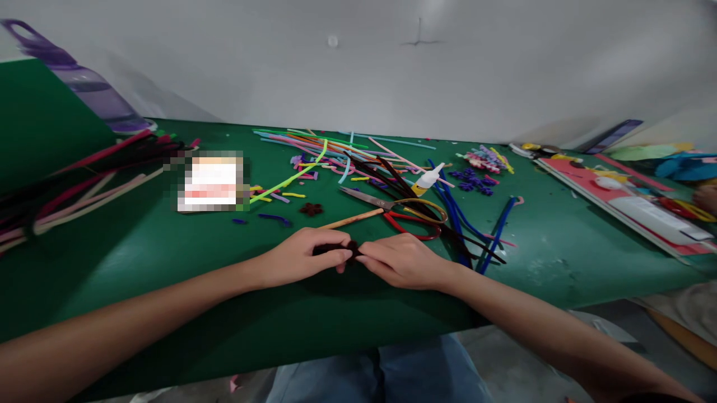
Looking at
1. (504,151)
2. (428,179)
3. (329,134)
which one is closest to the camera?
(428,179)

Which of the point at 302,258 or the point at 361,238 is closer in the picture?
the point at 302,258

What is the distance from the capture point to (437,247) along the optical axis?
0.281 metres

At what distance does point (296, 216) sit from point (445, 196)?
30.2 cm

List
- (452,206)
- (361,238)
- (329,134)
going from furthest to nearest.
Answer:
(329,134), (452,206), (361,238)

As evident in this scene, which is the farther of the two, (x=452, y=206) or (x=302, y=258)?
(x=452, y=206)

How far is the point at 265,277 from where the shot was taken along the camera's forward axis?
162 millimetres

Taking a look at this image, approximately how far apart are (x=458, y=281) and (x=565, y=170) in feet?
2.257

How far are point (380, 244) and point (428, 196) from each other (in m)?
0.232

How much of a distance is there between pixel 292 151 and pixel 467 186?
0.419 m

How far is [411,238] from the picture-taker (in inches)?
8.30

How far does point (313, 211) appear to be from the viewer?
0.927ft

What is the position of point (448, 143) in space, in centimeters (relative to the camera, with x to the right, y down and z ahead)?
(30.6, -25.8, 57.7)

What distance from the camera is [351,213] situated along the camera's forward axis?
29.8 centimetres

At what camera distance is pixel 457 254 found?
10.70 inches

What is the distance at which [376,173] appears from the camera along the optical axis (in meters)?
0.379

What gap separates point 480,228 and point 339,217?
0.856 feet

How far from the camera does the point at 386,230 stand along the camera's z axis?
28.7cm

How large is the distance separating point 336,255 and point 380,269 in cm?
5.3

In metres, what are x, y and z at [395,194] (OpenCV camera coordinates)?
(0.076, -0.019, 0.343)

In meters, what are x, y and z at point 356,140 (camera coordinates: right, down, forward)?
(0.000, -0.229, 0.488)

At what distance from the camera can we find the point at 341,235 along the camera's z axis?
20.0 cm
